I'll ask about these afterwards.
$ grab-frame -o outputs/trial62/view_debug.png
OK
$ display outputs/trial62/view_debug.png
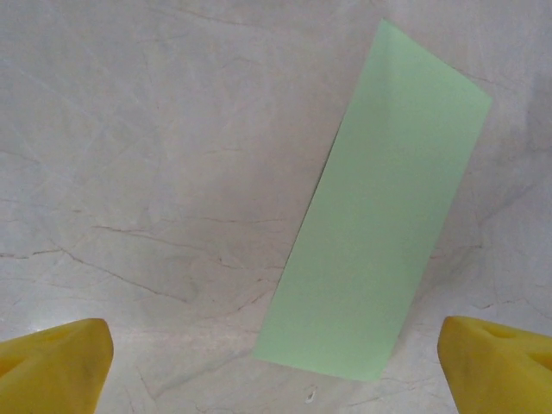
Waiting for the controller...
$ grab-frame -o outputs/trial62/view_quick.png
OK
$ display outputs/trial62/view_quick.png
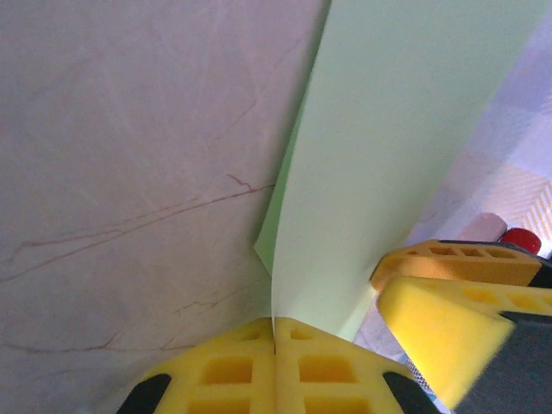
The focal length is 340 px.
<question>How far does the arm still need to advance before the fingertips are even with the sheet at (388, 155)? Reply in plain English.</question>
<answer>Still 28 mm.</answer>
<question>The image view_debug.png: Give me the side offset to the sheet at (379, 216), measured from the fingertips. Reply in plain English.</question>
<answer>Best guess: 65 mm right.</answer>
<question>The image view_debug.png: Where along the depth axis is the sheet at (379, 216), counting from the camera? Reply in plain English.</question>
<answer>It's about 204 mm away.</answer>
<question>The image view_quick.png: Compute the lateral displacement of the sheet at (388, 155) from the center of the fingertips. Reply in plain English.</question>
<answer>It's 34 mm right.</answer>
